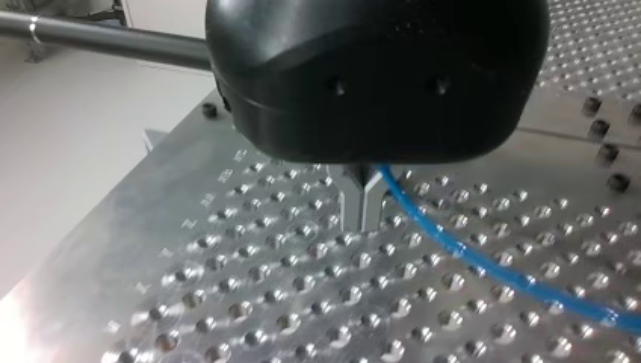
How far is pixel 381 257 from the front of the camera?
0.207 metres

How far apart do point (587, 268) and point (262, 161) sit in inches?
6.71

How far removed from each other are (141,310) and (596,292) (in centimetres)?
18.8

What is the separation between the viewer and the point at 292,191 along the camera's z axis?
24.2 centimetres

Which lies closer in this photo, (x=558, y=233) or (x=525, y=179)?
(x=558, y=233)

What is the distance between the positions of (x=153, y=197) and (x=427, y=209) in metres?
0.140

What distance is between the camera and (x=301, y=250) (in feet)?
0.690

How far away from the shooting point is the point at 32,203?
128.5 cm

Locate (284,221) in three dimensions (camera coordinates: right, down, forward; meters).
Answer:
(-0.019, 0.015, 0.224)

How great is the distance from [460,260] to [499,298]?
0.93 inches

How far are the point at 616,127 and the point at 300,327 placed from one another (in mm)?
249

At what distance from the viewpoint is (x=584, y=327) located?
181mm

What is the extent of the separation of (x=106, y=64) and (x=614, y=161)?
201.0 centimetres

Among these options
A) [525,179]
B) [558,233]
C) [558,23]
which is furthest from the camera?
[558,23]

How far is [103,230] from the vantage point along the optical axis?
217 mm

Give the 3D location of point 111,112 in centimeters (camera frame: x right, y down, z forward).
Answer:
(-75.4, -27.9, 163.3)

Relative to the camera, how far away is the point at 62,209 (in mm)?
1272

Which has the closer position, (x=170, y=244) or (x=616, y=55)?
(x=170, y=244)

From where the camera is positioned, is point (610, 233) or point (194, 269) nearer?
point (194, 269)

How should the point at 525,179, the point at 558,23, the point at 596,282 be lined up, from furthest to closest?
the point at 558,23 > the point at 525,179 > the point at 596,282

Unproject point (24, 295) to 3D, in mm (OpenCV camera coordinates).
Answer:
(-122, 42, 187)

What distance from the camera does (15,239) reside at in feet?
3.880

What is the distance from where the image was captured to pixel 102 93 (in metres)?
1.732
